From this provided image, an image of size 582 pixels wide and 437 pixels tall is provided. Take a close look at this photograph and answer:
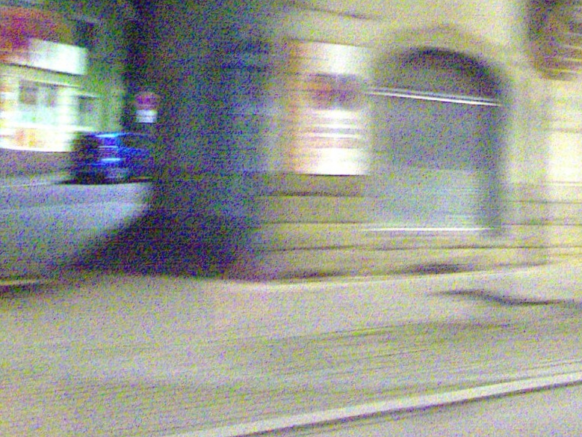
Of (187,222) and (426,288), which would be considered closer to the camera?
(426,288)

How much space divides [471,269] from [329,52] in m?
3.27

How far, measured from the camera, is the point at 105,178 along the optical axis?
81.9ft

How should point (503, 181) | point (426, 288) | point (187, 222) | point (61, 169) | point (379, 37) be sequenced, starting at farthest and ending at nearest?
point (61, 169)
point (187, 222)
point (503, 181)
point (379, 37)
point (426, 288)

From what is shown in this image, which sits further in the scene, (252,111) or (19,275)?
(252,111)

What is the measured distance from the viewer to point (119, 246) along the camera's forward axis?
11058mm

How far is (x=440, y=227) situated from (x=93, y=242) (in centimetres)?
496

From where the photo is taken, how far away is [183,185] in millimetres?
12827

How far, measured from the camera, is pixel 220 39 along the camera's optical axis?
10962 mm

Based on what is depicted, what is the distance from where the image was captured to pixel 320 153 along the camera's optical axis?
8.80 m

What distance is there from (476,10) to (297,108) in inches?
112

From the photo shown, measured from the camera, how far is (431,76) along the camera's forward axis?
9.62 m

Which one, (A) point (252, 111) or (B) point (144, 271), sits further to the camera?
(A) point (252, 111)

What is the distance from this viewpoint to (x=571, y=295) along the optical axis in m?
7.69

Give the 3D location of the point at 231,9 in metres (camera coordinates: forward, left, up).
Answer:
(10.56, 0.82, 2.84)

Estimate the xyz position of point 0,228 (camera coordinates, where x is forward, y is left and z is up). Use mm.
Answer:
(12157, 4241, -104)

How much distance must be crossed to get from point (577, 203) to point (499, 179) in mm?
1335

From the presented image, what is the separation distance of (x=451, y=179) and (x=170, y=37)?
7.11 m

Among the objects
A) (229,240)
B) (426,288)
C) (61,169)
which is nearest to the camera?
(426,288)

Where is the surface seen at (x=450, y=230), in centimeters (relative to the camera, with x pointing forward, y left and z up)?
(975, -213, -16)

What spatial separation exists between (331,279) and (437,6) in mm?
3615

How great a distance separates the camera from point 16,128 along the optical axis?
27960 mm

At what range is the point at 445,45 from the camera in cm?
929
